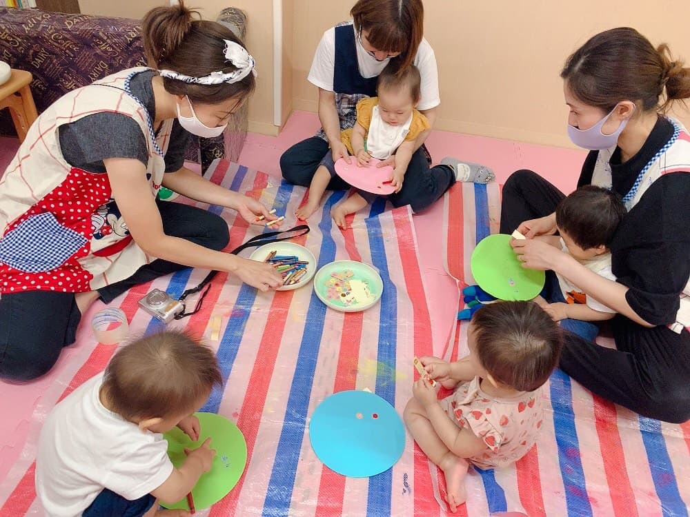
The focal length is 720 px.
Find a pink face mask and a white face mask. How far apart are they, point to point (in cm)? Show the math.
Pink face mask: at (595, 135), depth: about 159.1 cm
White face mask: at (198, 124), depth: about 159.4 cm
Gap across the image: about 87.6 cm
Depth gap = 159.4 - 159.1 = 0.3 cm
Total distance = sqrt(gap across the image^2 + depth gap^2) = sqrt(87.6^2 + 0.3^2) = 87.6 cm
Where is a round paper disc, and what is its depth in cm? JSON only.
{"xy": [221, 460], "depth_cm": 149.8}
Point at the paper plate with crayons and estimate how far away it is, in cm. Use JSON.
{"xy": [288, 262], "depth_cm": 191.2}
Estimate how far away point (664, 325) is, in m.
1.628
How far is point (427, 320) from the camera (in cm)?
182.9
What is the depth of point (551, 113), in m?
2.622
